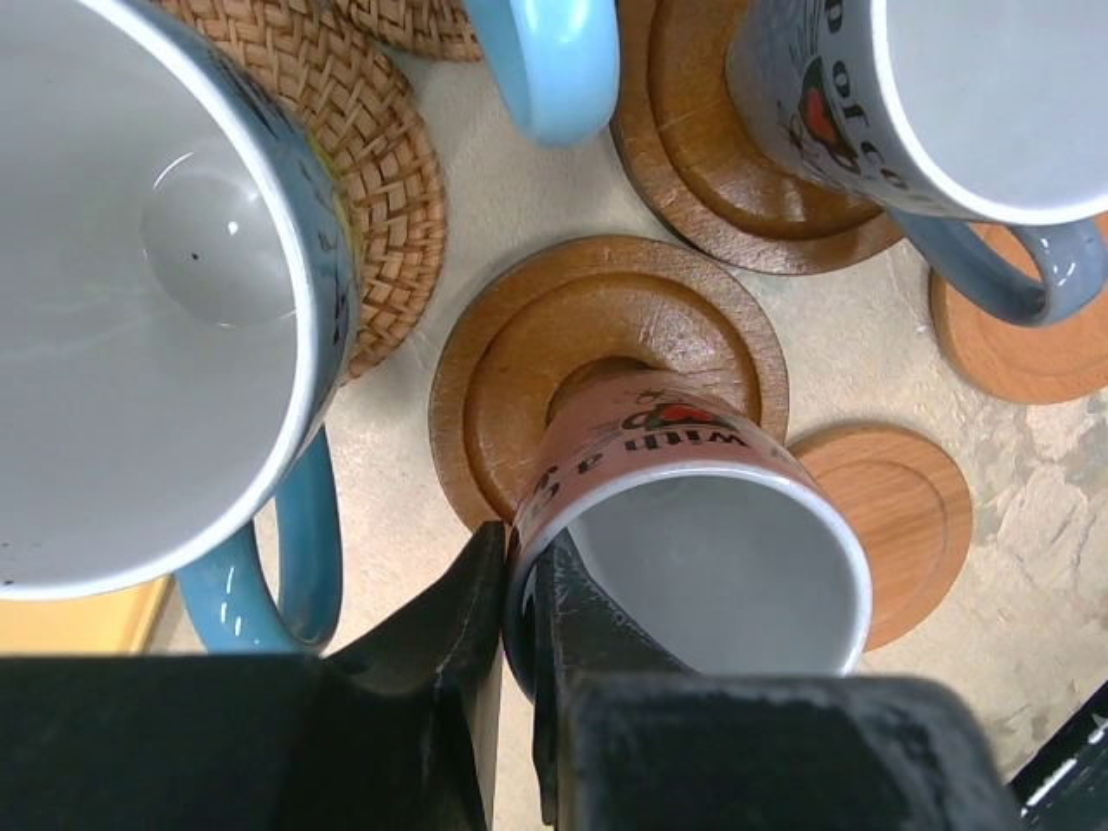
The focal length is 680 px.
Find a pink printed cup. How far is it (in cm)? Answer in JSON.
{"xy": [689, 515], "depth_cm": 17.8}
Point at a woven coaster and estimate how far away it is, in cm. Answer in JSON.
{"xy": [329, 73], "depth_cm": 16.8}
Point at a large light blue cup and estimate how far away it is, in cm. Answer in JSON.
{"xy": [551, 51], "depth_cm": 8.6}
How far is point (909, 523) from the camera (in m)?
0.23
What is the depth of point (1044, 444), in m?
0.24
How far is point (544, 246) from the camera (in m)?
0.19
